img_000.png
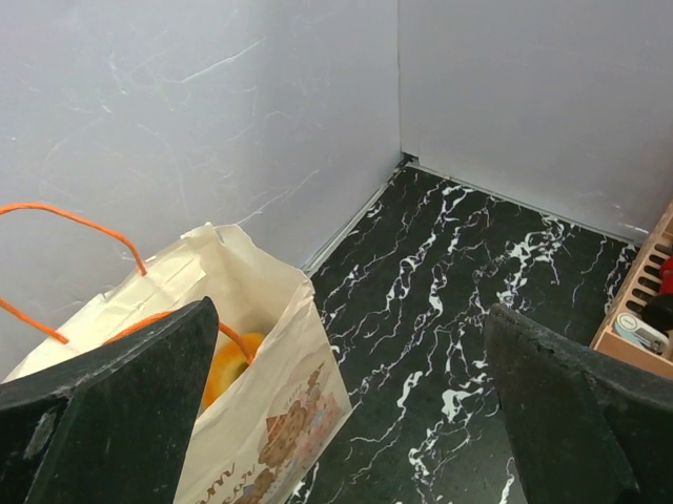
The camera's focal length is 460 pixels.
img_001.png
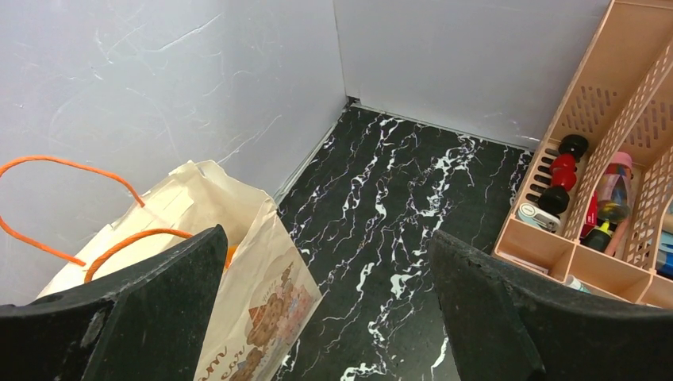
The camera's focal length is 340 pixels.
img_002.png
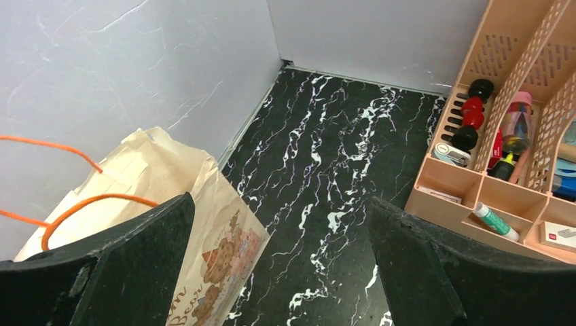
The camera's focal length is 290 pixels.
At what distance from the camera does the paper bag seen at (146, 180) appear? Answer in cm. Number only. 38.8
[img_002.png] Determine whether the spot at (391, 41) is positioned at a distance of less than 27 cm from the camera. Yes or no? no
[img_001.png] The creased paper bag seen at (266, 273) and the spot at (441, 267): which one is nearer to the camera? spot at (441, 267)
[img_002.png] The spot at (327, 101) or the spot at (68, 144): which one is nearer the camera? spot at (68, 144)
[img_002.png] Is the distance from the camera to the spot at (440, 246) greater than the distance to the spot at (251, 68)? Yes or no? no
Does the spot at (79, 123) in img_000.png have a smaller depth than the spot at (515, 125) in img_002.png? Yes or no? yes
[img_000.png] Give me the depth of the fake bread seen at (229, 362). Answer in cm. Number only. 45.8
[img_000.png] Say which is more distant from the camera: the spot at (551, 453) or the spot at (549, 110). spot at (549, 110)
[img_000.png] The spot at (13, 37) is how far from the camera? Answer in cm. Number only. 30.6
